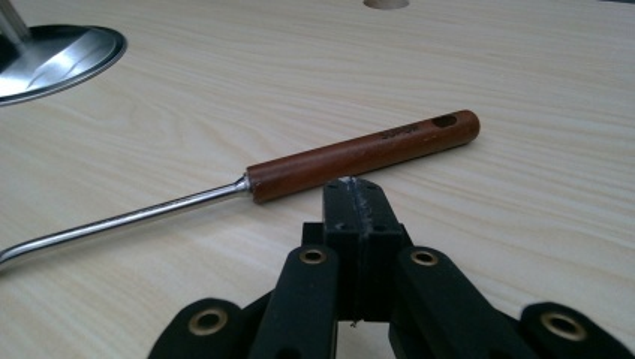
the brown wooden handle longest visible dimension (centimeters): 12
